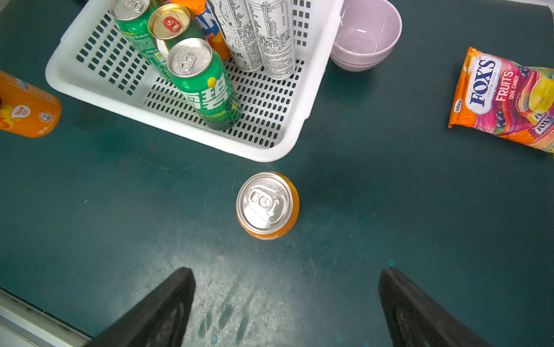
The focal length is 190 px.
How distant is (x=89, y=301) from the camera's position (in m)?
0.283

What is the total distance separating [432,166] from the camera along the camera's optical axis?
0.305 m

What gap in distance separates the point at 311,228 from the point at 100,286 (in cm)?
32.4

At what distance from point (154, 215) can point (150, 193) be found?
3.7 centimetres

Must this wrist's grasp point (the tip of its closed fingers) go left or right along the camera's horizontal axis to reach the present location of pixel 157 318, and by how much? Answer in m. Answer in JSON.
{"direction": "left", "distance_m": 0.046}

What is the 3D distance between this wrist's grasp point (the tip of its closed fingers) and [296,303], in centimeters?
21.1

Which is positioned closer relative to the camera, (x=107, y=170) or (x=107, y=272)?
(x=107, y=272)

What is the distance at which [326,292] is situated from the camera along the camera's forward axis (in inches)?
10.58

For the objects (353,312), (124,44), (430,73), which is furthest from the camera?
(430,73)

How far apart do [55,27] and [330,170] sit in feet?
2.204

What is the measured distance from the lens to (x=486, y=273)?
263 millimetres

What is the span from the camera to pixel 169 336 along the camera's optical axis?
0.080 m

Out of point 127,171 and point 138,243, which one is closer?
point 138,243

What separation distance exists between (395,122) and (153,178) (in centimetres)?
41.7

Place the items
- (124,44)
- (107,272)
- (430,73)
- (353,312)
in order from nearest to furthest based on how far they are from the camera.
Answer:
(353,312) → (107,272) → (124,44) → (430,73)

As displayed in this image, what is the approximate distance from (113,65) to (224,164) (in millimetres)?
232

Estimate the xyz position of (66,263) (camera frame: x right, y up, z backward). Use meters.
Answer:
(-0.333, -0.135, -0.299)

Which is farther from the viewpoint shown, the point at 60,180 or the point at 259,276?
the point at 60,180

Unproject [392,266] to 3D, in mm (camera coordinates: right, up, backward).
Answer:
(154, -126, -273)

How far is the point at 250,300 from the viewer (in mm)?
272

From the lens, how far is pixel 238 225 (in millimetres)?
298

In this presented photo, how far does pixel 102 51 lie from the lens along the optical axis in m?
0.299

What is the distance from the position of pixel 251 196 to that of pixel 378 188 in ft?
0.691

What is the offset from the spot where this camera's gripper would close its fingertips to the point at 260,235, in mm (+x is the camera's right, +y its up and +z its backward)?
(-21, -8, -90)

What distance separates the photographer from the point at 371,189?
0.301 metres

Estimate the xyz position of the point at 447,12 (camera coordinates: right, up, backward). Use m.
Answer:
(0.326, 0.289, -0.381)

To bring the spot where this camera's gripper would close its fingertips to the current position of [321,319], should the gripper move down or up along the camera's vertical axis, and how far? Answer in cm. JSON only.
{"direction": "down", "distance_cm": 13.7}
